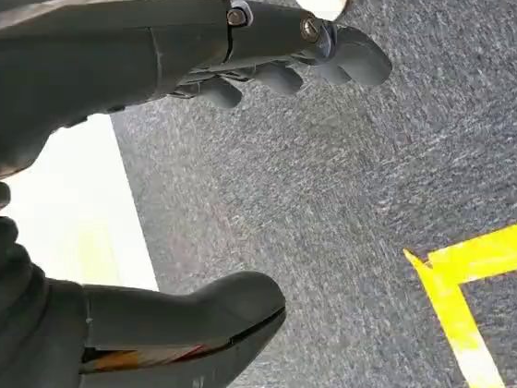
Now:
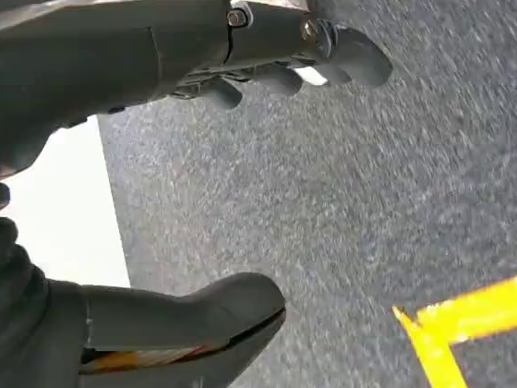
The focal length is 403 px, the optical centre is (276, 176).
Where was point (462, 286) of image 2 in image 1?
[474, 229]
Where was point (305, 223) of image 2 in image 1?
[314, 168]
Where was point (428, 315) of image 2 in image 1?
[439, 256]
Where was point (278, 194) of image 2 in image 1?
[287, 140]
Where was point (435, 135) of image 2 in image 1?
[451, 74]
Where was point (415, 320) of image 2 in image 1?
[426, 261]
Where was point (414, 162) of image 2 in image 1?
[428, 103]
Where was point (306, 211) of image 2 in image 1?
[316, 156]
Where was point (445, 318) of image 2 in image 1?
[456, 259]
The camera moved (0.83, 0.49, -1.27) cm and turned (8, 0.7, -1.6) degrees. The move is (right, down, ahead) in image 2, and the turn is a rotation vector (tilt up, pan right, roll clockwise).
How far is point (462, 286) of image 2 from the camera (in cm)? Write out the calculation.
Same point in image 1: (474, 229)
Lens distortion: small
With the camera's turn undone = (474, 229) rotated by (-8, -0.7, 1.6) degrees = (471, 293)
Parallax in x = 471 - 462 = 9 px, too small to triangulate
Depth by eye ≈ 61.1 cm
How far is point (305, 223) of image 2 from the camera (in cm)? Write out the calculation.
Same point in image 1: (314, 168)
Lens distortion: small
With the camera's turn undone = (314, 168) rotated by (-8, -0.7, 1.6) degrees = (309, 225)
Parallax in x = 309 - 305 = 4 px, too small to triangulate
Depth by eye ≈ 86.7 cm
